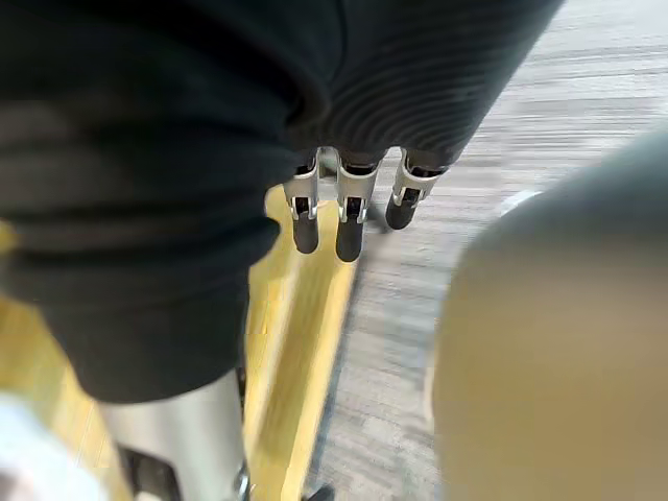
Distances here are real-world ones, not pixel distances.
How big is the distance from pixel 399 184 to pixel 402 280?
0.475m

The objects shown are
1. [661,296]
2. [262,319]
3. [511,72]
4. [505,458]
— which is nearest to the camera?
[511,72]

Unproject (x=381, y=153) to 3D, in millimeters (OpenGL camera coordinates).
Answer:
(16, 31, -90)

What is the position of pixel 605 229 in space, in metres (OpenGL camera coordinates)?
(0.118, 0.014, -0.132)

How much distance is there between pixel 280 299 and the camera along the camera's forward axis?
1.255ft

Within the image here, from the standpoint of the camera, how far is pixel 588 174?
0.463 feet

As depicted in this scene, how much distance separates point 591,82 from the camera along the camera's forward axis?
51.0 cm

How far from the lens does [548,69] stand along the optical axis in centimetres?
54.2

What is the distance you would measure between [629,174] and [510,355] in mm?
92

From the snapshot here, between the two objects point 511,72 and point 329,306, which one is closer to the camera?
point 511,72

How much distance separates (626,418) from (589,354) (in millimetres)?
27

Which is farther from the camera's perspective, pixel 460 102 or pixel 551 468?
pixel 551 468

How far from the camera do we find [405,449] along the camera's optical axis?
530 millimetres

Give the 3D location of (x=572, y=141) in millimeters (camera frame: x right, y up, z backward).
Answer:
(400, 194, -507)

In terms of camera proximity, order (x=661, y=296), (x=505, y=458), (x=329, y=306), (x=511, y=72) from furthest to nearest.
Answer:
1. (x=329, y=306)
2. (x=505, y=458)
3. (x=661, y=296)
4. (x=511, y=72)

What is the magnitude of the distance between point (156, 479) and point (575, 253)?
0.544ft

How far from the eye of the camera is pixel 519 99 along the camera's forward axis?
21.85 inches

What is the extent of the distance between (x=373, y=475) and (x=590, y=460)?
507 millimetres

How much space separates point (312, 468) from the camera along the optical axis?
59.5 cm

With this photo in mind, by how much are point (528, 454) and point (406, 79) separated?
0.539ft

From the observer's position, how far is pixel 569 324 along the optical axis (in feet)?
0.444

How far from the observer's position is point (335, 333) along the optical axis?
54.0cm
